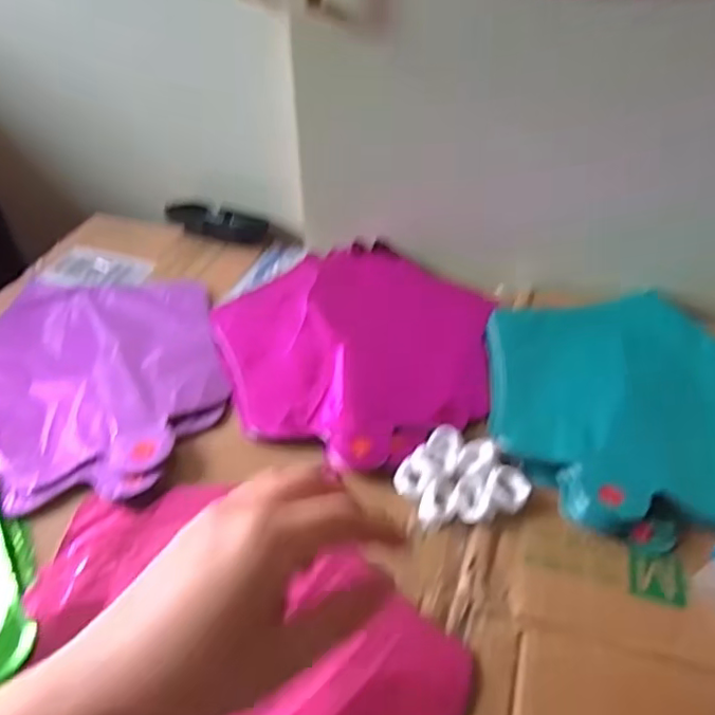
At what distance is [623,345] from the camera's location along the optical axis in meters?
0.529

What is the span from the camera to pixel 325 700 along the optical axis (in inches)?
12.60

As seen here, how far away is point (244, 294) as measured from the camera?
60.2 cm

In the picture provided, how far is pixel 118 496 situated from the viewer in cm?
41.5

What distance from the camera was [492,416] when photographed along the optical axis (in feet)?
1.575

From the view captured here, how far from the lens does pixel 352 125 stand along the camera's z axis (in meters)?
0.748

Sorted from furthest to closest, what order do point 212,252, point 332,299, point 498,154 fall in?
point 498,154 → point 212,252 → point 332,299

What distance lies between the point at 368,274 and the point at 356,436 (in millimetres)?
223

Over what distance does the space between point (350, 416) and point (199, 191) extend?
1.253 ft

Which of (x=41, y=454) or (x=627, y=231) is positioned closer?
(x=41, y=454)

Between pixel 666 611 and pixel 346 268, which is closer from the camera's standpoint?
pixel 666 611

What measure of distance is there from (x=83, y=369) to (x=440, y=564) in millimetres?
324

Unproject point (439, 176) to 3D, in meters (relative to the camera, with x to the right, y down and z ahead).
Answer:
(0.099, -0.220, 0.763)

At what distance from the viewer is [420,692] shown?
0.326m

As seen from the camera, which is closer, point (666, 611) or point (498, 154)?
point (666, 611)

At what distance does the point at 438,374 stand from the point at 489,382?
0.137 ft

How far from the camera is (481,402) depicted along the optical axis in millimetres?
496

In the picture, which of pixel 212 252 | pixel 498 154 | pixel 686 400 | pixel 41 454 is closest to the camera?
pixel 41 454

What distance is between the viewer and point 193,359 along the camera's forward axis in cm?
52.1

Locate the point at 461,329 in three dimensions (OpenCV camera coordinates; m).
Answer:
(0.093, -0.025, 0.563)

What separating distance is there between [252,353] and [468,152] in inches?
15.30

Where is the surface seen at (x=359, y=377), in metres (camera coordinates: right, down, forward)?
(0.001, 0.016, 0.503)

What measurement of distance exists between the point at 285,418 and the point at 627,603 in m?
0.257
